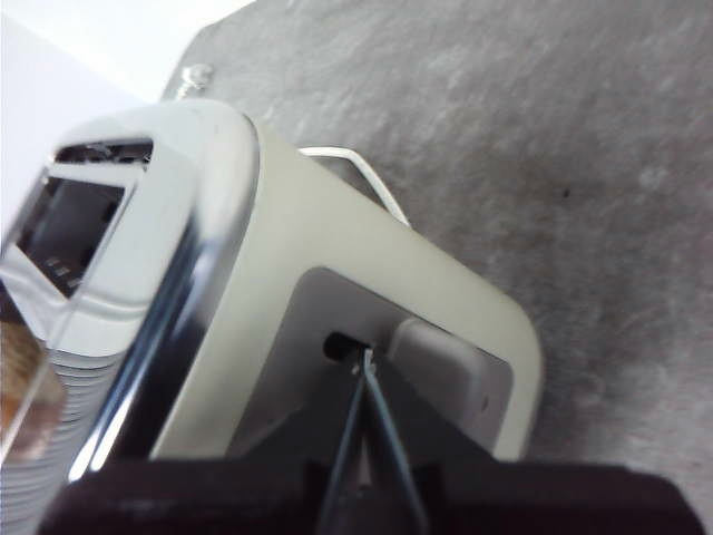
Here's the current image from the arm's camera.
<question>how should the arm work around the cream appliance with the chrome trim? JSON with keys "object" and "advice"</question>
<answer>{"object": "cream appliance with chrome trim", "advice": "approach slowly, use light force and avoid scraping the shiny trim"}</answer>
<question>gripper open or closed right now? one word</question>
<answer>closed</answer>
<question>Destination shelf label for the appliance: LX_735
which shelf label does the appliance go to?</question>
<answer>shelf LX_735</answer>
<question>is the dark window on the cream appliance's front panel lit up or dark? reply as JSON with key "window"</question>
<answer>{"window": "dark"}</answer>
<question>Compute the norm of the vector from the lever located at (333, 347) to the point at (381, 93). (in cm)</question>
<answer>33.0 centimetres</answer>
